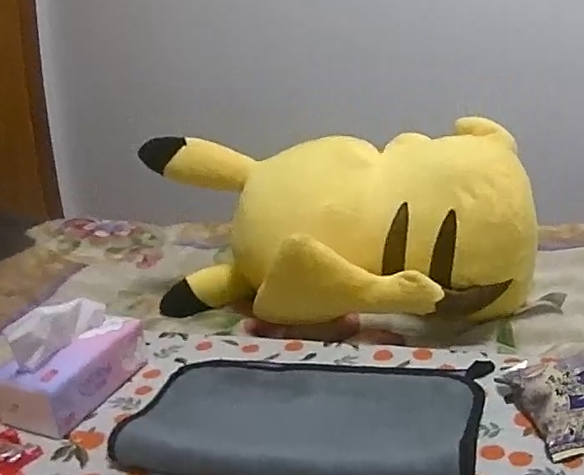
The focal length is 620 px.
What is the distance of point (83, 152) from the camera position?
2.134 m

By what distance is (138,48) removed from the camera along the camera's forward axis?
1955mm

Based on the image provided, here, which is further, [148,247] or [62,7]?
[62,7]

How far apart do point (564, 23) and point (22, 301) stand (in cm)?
149.8

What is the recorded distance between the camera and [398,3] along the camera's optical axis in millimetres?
1679

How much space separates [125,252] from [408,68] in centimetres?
102.2

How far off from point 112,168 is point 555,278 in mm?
1653

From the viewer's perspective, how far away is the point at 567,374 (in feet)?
1.679

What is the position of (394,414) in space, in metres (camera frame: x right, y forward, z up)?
(0.089, 0.522, -0.154)

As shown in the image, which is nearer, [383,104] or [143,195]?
[383,104]

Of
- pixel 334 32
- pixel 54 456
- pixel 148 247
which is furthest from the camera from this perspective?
pixel 334 32

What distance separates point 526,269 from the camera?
2.338 feet

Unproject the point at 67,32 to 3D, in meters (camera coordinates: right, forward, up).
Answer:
(-0.797, 2.015, 0.742)

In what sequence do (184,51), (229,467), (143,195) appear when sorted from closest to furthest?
(229,467) < (184,51) < (143,195)

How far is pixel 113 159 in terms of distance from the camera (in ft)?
6.897

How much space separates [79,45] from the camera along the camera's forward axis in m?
2.017

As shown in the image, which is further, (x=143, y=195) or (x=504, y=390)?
(x=143, y=195)

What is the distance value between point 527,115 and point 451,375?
4.226 feet

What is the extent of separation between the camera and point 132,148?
2.072m

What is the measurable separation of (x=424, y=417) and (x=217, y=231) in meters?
0.730

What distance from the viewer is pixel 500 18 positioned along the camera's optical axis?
5.265ft

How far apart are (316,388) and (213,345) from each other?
0.586 feet

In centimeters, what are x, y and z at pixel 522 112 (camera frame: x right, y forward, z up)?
(63.7, 166.2, 37.2)
